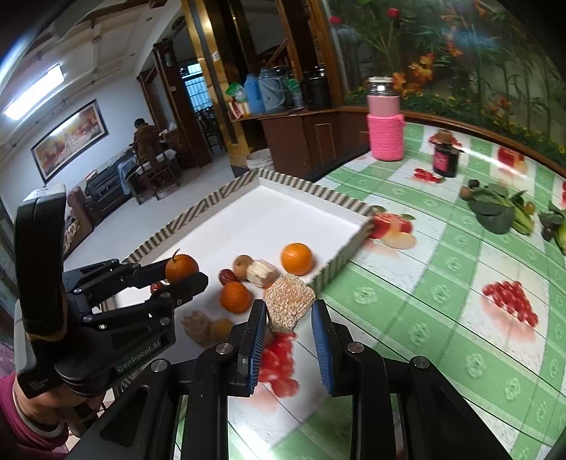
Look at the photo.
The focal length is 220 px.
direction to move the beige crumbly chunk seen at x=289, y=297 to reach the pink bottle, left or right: right
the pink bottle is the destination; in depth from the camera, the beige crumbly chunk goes farther
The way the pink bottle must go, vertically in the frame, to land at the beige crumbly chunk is down.
